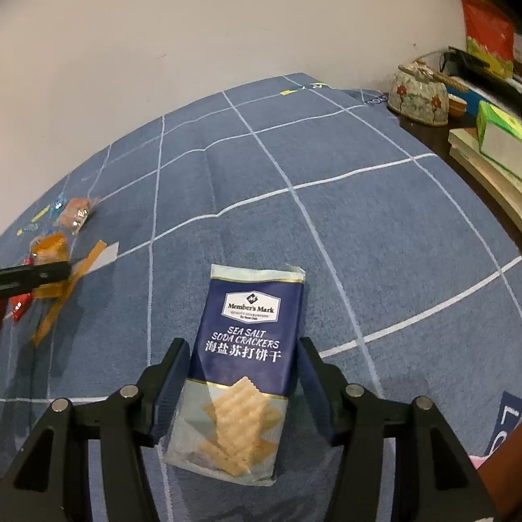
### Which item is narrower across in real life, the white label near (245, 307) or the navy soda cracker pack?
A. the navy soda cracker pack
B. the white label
B. the white label

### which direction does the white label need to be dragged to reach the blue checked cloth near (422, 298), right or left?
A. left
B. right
B. right

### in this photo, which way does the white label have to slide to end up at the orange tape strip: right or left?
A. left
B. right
A. left

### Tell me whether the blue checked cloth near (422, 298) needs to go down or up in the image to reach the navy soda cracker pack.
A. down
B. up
A. down

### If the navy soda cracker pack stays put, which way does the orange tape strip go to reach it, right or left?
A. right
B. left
A. right

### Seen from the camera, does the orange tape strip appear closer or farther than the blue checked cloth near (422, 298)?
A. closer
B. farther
B. farther

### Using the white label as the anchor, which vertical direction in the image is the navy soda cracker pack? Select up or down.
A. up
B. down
B. down

